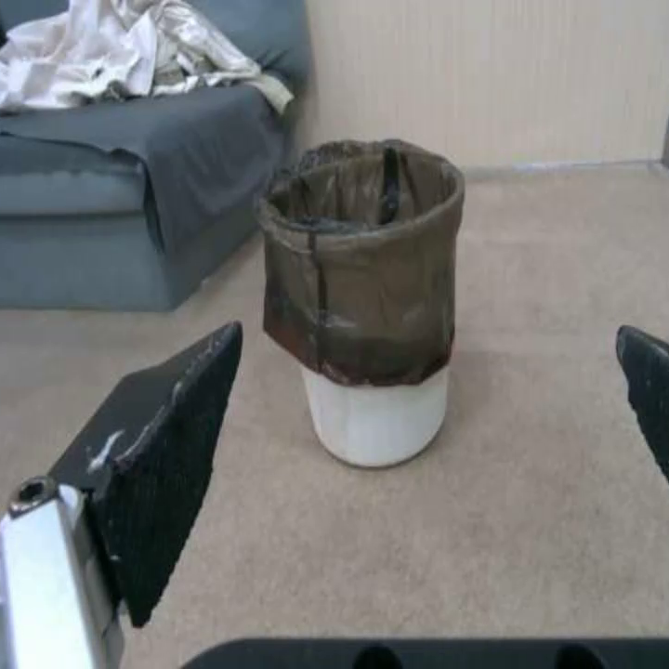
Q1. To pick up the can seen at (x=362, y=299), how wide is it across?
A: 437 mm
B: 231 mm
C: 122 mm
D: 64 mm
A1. B: 231 mm

